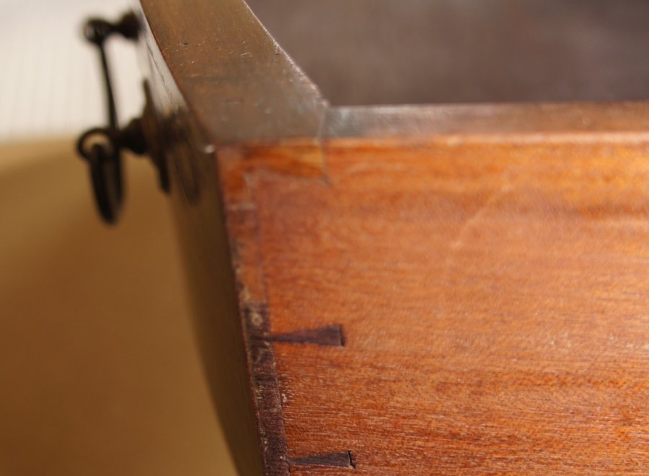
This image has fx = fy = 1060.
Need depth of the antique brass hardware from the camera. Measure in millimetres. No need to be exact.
271 millimetres
